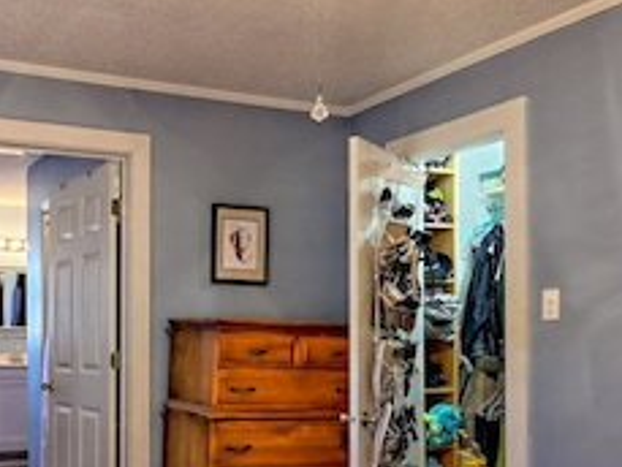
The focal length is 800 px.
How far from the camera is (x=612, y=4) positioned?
3.25 metres

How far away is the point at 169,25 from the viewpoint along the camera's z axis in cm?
322

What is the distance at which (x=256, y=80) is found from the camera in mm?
3940

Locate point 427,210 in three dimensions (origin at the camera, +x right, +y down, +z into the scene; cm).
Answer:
(57, -9, 448)

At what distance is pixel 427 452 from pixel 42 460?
114 inches

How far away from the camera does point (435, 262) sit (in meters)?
4.41

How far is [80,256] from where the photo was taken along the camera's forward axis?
4261mm

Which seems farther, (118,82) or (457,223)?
(457,223)

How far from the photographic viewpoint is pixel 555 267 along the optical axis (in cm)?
333

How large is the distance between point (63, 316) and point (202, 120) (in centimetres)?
139

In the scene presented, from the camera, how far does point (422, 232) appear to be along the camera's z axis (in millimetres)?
4034

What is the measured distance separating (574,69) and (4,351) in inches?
243

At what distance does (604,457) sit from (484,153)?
210 cm

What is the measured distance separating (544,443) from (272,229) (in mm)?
1658

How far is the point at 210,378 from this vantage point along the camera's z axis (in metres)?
3.42

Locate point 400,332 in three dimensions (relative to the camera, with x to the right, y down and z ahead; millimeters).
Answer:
(359, 436, 3545)

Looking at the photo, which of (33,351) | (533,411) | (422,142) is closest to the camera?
(533,411)

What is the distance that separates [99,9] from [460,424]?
2.58m

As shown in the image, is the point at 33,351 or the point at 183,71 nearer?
the point at 183,71

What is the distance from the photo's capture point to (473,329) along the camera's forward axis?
14.2 feet

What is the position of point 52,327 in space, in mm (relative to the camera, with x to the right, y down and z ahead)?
(-1553, 555, 4621)

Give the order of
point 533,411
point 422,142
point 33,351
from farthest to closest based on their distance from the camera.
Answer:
point 33,351
point 422,142
point 533,411
